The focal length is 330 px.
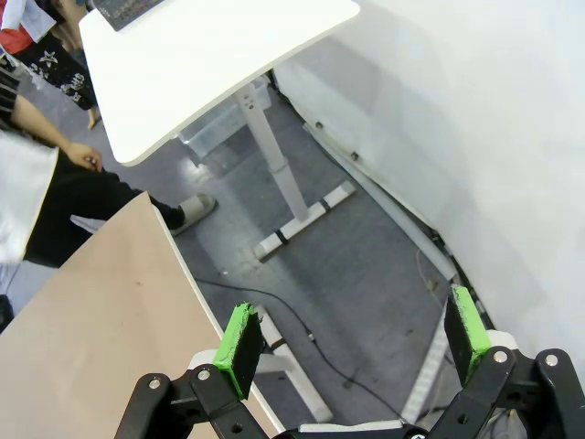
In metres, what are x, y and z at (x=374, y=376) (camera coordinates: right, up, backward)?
(0.360, -0.610, -1.267)

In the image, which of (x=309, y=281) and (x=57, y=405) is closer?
(x=57, y=405)

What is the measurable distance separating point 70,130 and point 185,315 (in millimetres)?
2828

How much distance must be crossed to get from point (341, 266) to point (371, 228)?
24.3cm

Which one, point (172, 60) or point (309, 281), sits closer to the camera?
point (172, 60)

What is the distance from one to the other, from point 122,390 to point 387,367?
1.157m

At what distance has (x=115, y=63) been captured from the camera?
0.727 metres

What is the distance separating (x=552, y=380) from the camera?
65 millimetres

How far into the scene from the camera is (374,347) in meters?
1.321

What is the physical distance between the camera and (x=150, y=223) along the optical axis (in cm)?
49.3

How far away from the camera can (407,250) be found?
1483 millimetres

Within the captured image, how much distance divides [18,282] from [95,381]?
6.939ft

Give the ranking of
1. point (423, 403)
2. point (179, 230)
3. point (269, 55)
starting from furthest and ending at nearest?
point (179, 230), point (423, 403), point (269, 55)

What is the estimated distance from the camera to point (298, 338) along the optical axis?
1.407m

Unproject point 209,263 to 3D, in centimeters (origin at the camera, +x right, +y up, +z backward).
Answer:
(-39.2, -17.2, -164.1)

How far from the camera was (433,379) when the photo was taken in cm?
118.7

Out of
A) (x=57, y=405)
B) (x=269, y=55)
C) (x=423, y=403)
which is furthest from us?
(x=423, y=403)

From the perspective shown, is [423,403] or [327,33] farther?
[423,403]

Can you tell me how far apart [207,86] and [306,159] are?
1267 mm

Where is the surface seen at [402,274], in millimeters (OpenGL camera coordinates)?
(518, -203, -1435)

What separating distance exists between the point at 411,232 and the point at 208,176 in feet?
3.797

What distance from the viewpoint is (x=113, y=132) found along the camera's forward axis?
0.581 meters

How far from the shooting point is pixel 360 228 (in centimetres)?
158.1
